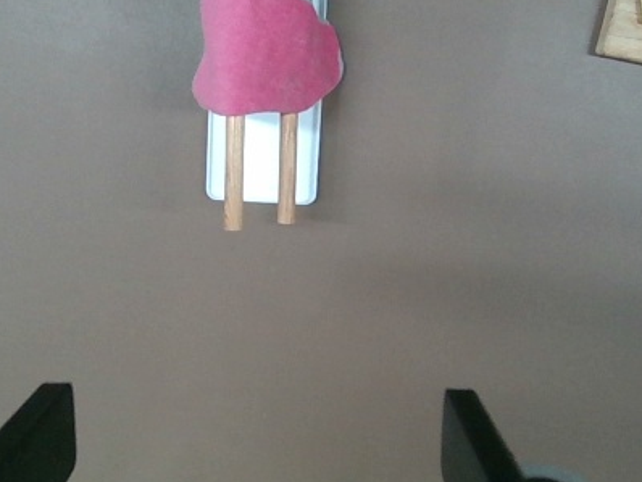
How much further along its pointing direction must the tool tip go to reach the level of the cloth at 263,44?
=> About 12 in, forward only.
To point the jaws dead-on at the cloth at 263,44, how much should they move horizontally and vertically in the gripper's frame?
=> The gripper should go 1 in left and 6 in up.
